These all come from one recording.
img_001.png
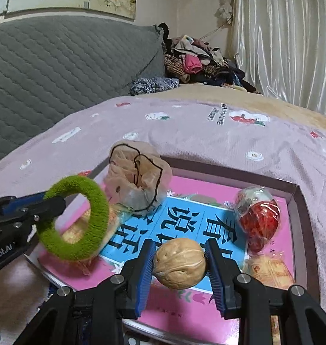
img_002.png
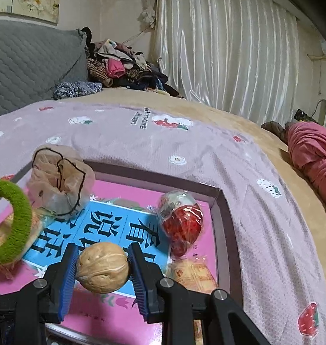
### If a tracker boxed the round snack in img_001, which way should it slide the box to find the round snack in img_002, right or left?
left

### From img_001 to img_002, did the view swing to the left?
no

